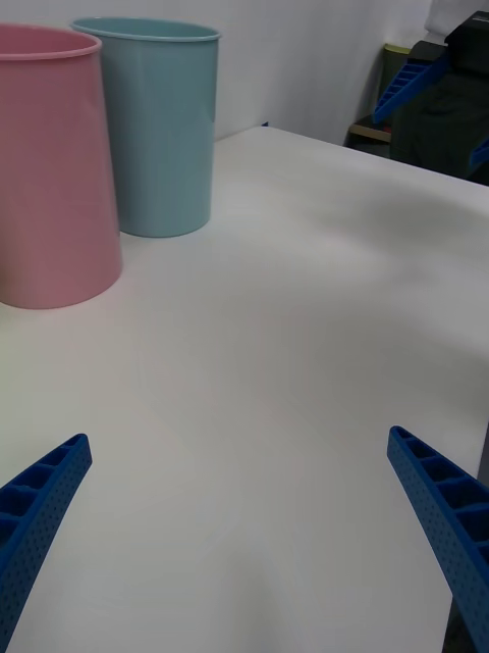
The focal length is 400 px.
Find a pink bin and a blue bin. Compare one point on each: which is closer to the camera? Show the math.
Pink bin: pixel (58, 218), depth ≈ 35.9 cm
Blue bin: pixel (160, 94), depth ≈ 41.6 cm
Depths: 35.9 < 41.6
Closer: pink bin
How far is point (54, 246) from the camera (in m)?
0.373
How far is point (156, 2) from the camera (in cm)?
57.3
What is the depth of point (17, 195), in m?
0.331
